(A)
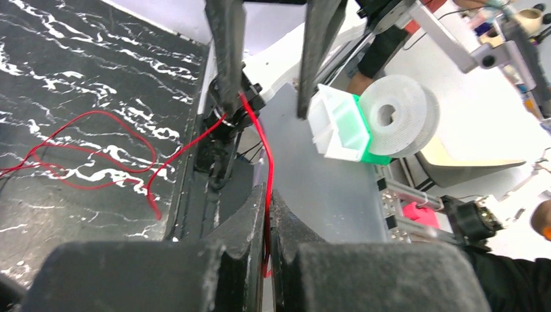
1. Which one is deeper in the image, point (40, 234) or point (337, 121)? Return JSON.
{"answer": "point (337, 121)"}
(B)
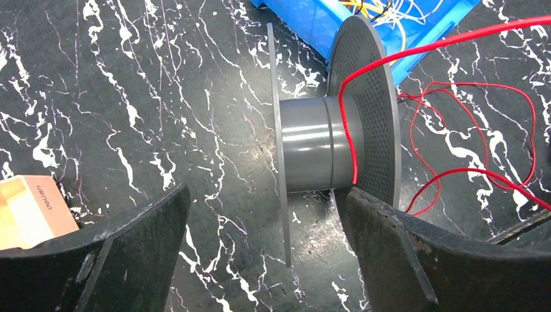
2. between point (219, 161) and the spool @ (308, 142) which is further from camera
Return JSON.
{"answer": "point (219, 161)"}
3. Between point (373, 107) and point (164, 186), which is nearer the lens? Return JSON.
{"answer": "point (373, 107)"}
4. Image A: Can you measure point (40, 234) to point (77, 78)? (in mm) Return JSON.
{"answer_mm": 253}
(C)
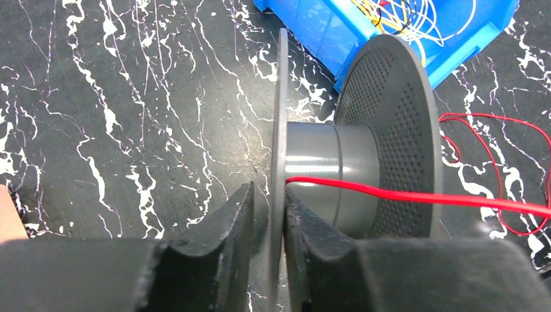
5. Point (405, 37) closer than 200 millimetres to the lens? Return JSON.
{"answer": false}
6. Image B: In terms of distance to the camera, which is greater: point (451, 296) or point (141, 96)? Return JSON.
{"answer": "point (141, 96)"}
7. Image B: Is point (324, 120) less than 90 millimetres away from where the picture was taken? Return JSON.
{"answer": false}
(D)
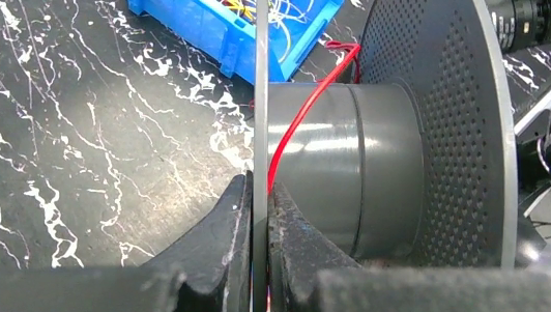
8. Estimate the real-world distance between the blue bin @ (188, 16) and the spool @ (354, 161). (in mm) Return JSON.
{"answer_mm": 367}
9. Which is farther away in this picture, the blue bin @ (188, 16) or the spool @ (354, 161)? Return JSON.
{"answer": "blue bin"}
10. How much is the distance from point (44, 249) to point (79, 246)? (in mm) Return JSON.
{"answer_mm": 34}
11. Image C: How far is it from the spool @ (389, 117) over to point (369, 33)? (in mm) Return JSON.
{"answer_mm": 86}
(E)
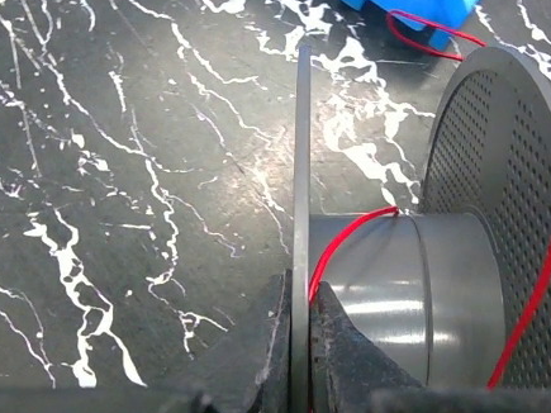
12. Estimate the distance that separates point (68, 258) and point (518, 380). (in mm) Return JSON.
{"answer_mm": 283}
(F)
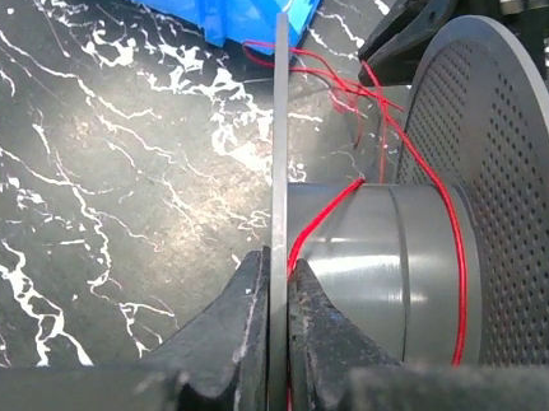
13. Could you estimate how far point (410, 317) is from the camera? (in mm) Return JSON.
{"answer_mm": 169}
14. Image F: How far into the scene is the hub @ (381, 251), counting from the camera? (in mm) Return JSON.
{"answer_mm": 171}
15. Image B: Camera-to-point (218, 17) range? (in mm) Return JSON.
{"answer_mm": 365}
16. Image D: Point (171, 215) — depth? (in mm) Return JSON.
{"answer_mm": 477}
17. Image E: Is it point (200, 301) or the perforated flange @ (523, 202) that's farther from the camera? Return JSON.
{"answer": "point (200, 301)"}
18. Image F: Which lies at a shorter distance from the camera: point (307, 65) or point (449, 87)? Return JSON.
{"answer": "point (449, 87)"}
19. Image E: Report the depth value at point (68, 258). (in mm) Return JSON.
{"answer_mm": 348}
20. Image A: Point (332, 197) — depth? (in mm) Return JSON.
{"answer_mm": 638}
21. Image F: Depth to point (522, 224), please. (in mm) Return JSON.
{"answer_mm": 137}
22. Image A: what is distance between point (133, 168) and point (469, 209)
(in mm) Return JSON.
{"answer_mm": 832}
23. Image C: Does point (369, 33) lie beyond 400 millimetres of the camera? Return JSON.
{"answer": false}
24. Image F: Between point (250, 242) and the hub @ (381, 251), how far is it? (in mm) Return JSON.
{"answer_mm": 267}
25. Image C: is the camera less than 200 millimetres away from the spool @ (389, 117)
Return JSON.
{"answer": true}
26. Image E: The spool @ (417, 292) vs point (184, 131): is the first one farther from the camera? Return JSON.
{"answer": false}
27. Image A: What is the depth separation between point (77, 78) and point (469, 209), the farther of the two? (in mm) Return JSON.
{"answer_mm": 310}
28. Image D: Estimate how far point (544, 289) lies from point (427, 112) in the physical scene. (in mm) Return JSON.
{"answer_mm": 138}
